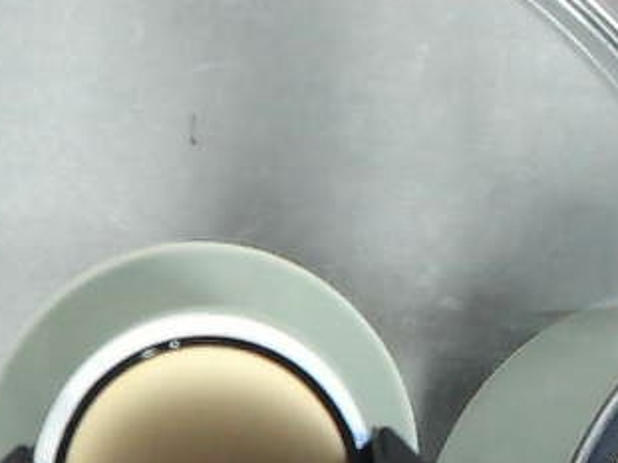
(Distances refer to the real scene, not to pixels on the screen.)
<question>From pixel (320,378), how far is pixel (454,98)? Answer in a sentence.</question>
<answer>I'd say 35.5 centimeters.</answer>
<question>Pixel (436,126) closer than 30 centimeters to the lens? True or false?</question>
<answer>False.</answer>
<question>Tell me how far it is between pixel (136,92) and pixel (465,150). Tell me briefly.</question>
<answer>~16.4 centimeters</answer>
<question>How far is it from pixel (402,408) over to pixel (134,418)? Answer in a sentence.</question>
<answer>My estimate is 5.4 centimeters.</answer>
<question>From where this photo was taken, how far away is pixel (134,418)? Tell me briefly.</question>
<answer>Around 11.2 centimeters.</answer>
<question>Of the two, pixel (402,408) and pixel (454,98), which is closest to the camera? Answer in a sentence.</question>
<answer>Pixel (402,408) is closer to the camera.</answer>
